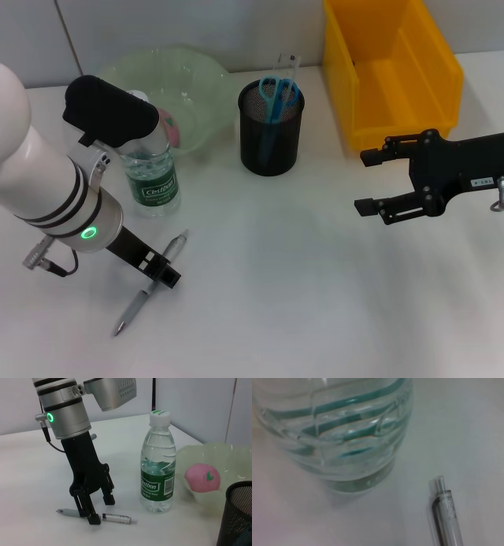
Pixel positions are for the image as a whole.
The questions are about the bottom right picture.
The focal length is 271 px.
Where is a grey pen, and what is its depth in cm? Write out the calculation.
Position in the image: (448, 517)
Edges: (433, 515), (455, 510)
Size in the image = sqrt((455 - 433)^2 + (515 - 510)^2) = 23 px
Real size ≈ 1.5 cm
Distance from the camera = focal length * real size / size in the image = 271 * 1.5 / 23 = 17.7 cm
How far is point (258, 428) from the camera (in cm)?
20.5
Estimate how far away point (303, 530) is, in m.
0.186
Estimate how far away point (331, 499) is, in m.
0.192
